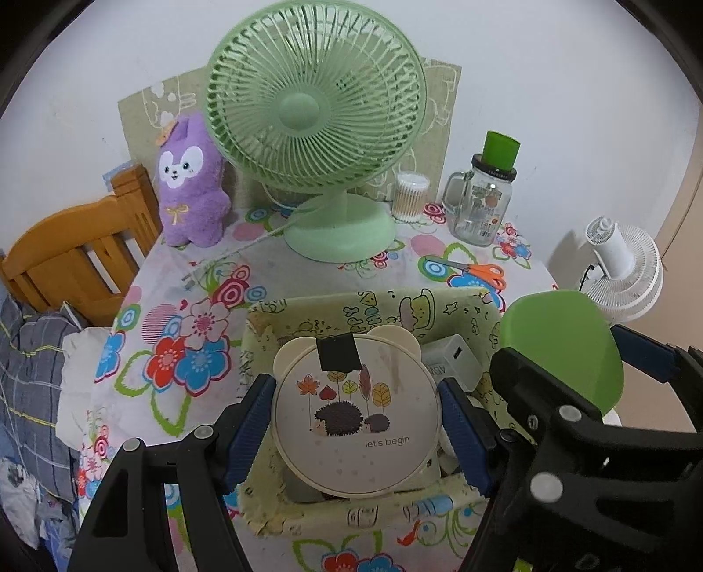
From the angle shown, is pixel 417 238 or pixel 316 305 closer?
pixel 316 305

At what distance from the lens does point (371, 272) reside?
357 mm

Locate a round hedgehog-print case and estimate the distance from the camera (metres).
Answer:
(356, 423), 0.103 metres

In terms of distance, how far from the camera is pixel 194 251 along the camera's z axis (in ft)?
1.256

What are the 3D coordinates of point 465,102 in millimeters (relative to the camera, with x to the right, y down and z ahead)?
(191, -356, 340)

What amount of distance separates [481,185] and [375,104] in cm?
23.4

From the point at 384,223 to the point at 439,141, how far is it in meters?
0.197

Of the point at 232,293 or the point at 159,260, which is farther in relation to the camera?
the point at 159,260

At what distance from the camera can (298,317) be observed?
203 millimetres

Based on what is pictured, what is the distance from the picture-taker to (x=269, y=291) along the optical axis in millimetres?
331

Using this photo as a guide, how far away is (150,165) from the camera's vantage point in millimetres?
343

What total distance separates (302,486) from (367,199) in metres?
0.424

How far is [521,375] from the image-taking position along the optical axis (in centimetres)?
7.8

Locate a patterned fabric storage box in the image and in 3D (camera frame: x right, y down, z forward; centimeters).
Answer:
[378, 308], at (1.8, 0.1, 20.9)

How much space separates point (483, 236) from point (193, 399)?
456 millimetres

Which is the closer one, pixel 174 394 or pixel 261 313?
pixel 261 313

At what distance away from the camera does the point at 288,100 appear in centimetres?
16.7

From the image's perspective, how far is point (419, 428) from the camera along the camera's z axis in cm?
10.2

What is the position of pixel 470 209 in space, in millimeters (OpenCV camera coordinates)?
(178, -151, 368)
